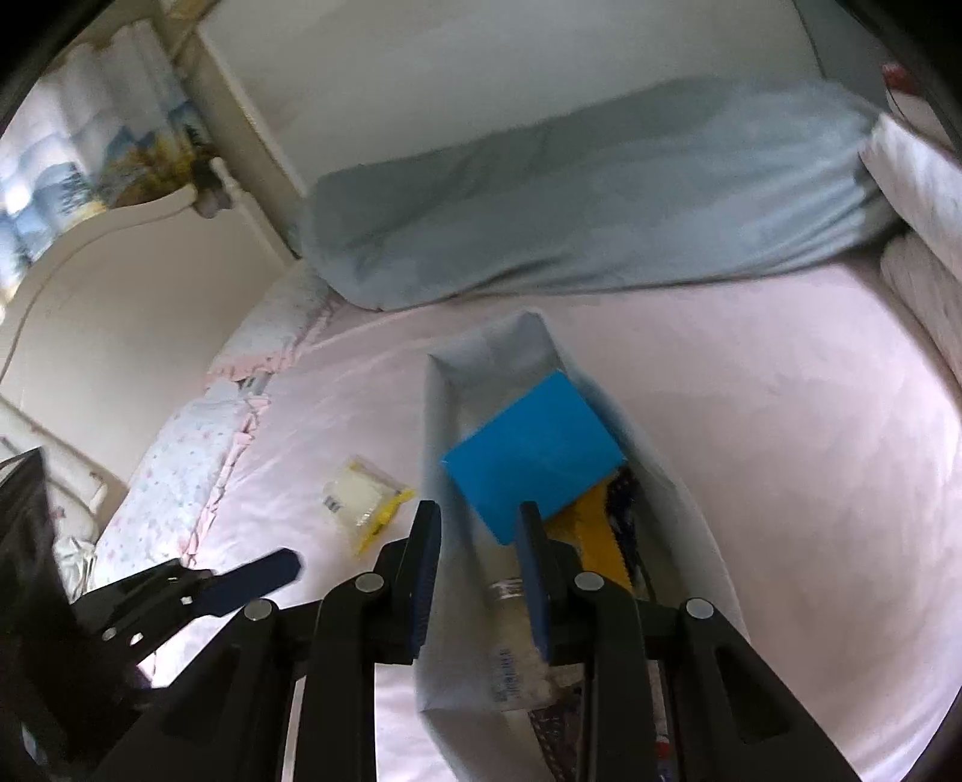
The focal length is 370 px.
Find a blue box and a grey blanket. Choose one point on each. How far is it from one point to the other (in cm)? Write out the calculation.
Blue box: at (546, 449), depth ≈ 15.6 cm
Grey blanket: at (686, 180), depth ≈ 28.4 cm
Gap in the image plane ≈ 33.9 cm
Depth gap = 28.4 − 15.6 = 12.8 cm
Total distance = √(gap in the image plane² + depth gap²) = √(33.9² + 12.8²) = 36.2 cm
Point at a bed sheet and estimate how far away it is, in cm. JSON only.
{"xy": [776, 416], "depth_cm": 21.3}
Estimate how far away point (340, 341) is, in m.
0.69
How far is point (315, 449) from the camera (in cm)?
46.2
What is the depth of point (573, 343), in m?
0.38
